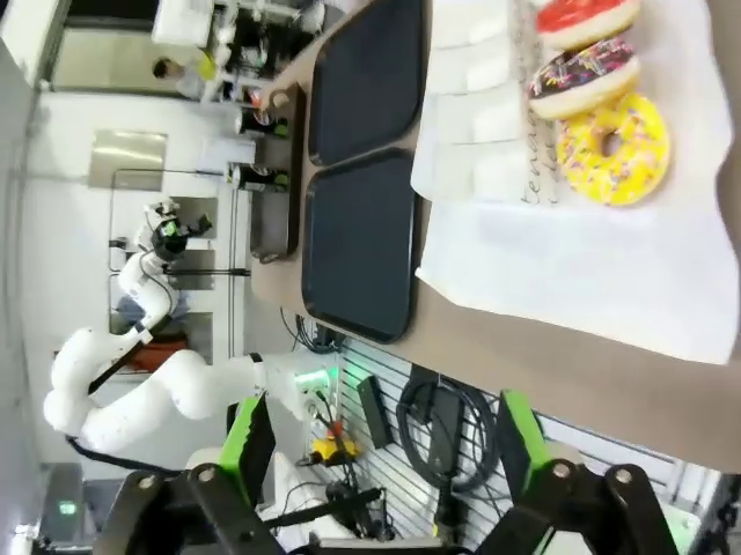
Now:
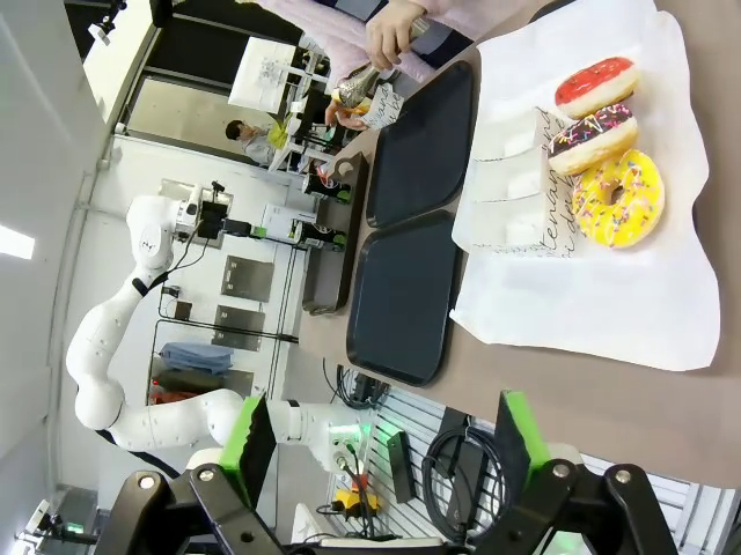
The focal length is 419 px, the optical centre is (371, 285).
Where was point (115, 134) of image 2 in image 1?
[40, 93]
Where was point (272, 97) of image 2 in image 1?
[198, 29]
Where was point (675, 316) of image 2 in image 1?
[684, 294]
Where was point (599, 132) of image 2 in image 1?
[597, 75]
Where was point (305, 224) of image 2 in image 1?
[242, 168]
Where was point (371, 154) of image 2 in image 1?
[307, 83]
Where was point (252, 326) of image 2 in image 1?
[204, 265]
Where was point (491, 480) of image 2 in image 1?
[470, 426]
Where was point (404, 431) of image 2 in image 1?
[374, 375]
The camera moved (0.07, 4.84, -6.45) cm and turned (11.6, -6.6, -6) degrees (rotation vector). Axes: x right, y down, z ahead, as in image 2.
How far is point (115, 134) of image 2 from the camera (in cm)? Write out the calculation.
Match in image 1: (40, 93)
Lens distortion: too large to triangulate
Depth by eye ≈ 361.1 cm
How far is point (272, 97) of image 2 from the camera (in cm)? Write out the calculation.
Match in image 1: (198, 29)
Lens distortion: too large to triangulate
Depth by eye ≈ 265.8 cm
